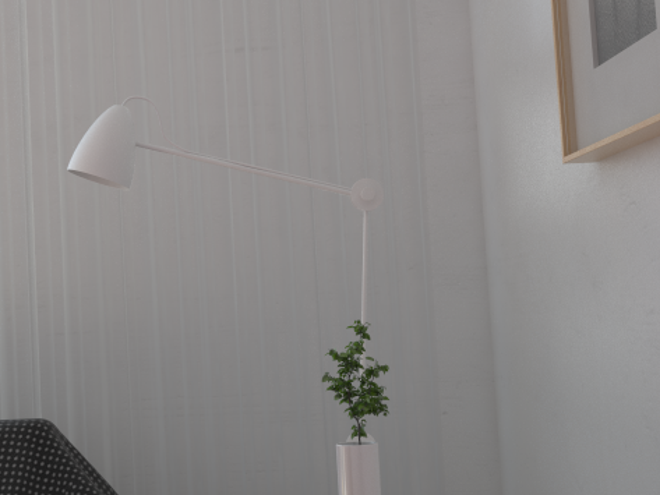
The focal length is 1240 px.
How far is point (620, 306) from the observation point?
178 cm

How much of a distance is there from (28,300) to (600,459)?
1090mm

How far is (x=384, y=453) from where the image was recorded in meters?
2.40

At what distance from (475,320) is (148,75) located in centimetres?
81

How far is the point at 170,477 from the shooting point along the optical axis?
2.36m

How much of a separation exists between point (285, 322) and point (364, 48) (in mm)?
565

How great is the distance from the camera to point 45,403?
92.1 inches

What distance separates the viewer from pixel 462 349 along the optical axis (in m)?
2.50

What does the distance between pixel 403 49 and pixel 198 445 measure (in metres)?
0.87

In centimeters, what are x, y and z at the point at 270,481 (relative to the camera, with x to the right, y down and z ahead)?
(-12, 45, 238)

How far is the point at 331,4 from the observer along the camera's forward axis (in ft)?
8.09

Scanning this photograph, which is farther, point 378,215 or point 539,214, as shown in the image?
point 378,215

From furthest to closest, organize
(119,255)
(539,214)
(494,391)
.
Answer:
(494,391)
(119,255)
(539,214)

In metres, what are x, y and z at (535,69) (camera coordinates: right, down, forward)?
(0.35, -0.30, 2.12)

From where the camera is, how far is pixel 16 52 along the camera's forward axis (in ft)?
7.71

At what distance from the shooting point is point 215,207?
2.38 metres

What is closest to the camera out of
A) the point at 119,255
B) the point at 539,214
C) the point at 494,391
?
the point at 539,214

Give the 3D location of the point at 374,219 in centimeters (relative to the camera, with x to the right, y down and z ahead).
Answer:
(9, -5, 243)

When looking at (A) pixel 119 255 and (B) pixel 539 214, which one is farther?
(A) pixel 119 255

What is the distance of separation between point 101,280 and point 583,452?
3.14ft

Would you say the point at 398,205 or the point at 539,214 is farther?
the point at 398,205

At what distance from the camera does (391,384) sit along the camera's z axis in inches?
94.3

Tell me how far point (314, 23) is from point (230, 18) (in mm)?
165
